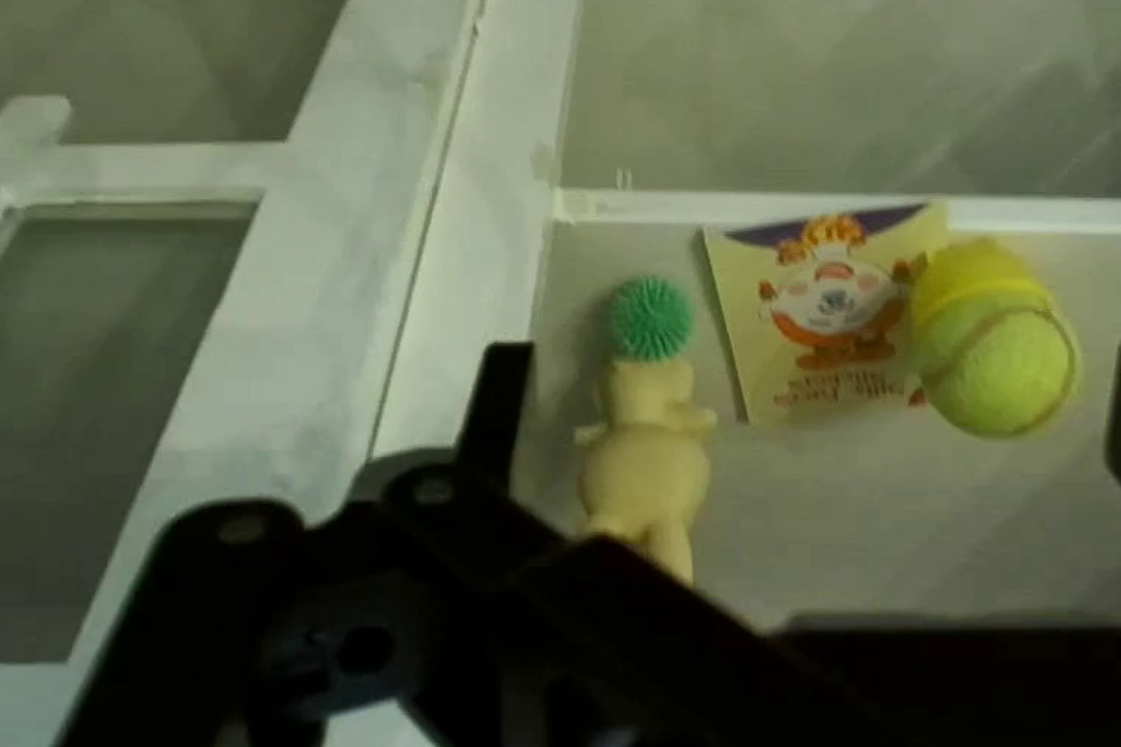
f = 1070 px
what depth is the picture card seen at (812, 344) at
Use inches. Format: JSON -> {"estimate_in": 20.3}
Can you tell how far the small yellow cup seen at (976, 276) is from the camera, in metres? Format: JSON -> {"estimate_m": 0.440}
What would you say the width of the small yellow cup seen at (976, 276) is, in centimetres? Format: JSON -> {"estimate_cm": 6.3}
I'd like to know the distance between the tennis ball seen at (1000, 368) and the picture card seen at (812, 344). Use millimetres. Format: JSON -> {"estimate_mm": 115}
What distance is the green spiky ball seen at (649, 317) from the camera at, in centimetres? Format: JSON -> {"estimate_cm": 47.0}
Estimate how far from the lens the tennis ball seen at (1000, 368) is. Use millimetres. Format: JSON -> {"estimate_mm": 413}
